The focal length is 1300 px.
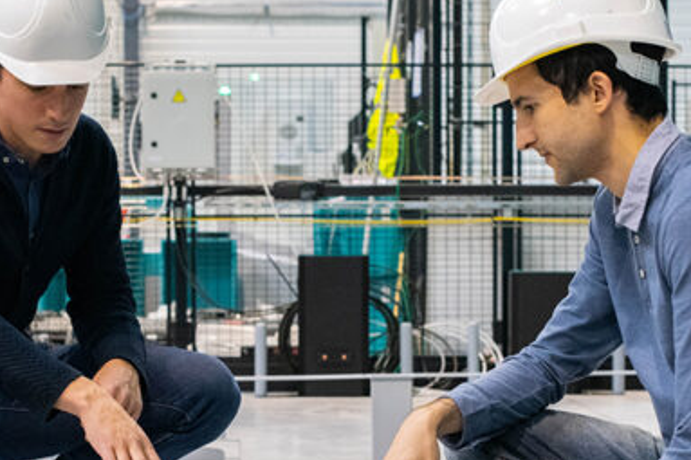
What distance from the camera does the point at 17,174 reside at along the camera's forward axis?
7.26 ft

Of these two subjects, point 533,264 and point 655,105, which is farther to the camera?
point 533,264

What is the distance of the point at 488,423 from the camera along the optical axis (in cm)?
204

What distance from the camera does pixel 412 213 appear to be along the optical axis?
856 cm

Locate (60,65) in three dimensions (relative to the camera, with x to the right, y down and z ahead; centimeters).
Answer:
(-45, -26, 207)

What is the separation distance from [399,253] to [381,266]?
149mm

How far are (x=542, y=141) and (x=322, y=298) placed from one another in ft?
17.4

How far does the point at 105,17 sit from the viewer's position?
2.21 m

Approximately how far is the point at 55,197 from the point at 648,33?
3.45ft

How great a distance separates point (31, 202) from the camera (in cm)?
226

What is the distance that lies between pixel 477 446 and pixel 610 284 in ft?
1.16

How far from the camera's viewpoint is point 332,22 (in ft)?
39.2

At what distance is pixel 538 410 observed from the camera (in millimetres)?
2089

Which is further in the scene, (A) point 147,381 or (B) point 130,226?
(B) point 130,226

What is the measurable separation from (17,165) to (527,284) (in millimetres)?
5095

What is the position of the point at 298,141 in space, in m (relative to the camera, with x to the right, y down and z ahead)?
(-0.33, -0.61, 9.08)

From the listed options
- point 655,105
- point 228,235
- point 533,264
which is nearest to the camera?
point 655,105

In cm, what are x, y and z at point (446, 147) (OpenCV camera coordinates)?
(67, -55, 867)

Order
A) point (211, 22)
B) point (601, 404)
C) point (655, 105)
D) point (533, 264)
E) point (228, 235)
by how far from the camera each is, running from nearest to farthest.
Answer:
1. point (655, 105)
2. point (601, 404)
3. point (228, 235)
4. point (533, 264)
5. point (211, 22)

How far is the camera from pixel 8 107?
2137 mm

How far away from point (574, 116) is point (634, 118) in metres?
0.08

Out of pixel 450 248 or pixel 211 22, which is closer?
pixel 450 248

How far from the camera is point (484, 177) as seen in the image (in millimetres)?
7396
